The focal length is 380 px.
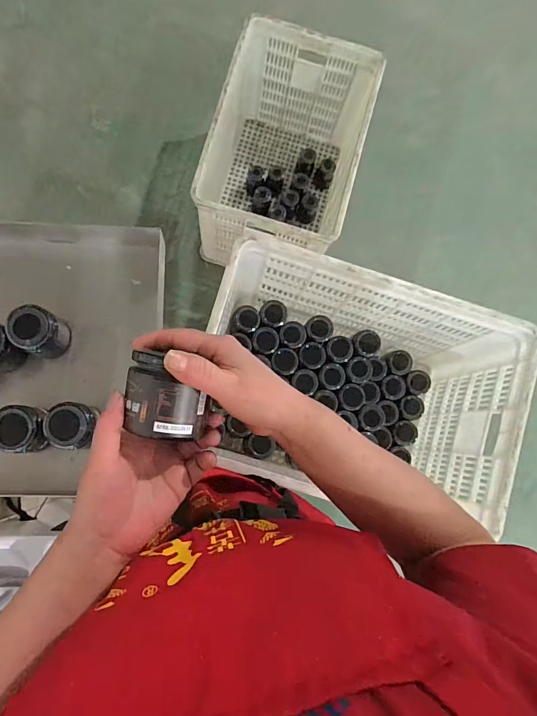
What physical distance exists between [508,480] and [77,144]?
1.715 m

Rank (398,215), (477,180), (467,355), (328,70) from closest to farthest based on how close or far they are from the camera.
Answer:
(467,355), (328,70), (477,180), (398,215)

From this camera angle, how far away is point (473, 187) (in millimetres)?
1517

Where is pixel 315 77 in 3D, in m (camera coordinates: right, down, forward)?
(0.137, -0.846, 1.297)

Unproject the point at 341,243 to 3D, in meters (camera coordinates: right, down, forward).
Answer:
(0.367, -0.569, 2.083)

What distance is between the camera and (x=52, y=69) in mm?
1512

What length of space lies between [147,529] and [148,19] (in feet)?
6.602

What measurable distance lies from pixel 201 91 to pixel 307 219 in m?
0.730

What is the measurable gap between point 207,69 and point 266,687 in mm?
1972

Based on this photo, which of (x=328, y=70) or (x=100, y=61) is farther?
(x=100, y=61)

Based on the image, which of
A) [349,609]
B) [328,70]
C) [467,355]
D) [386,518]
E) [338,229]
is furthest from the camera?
[328,70]

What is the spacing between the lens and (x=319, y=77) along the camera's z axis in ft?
4.235

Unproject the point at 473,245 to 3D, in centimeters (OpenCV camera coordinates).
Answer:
(71.9, -38.4, 147.0)

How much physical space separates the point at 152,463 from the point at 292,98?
1414 mm

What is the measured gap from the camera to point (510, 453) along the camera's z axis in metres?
0.708

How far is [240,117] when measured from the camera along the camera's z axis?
4.639ft

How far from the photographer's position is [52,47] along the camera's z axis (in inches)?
60.05

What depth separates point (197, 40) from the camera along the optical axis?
1.659 m

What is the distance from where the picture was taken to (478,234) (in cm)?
146.1

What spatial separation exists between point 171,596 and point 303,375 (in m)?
0.707

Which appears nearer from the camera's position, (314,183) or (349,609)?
(349,609)

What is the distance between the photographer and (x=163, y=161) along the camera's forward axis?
4.705 ft

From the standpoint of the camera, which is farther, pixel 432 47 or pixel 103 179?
pixel 432 47
